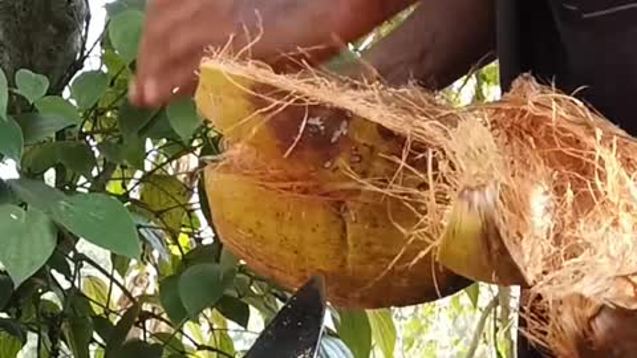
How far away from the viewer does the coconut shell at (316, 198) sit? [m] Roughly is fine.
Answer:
1.2m
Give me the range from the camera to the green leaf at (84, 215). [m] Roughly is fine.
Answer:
1.7m
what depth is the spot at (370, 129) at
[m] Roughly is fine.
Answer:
1.2m
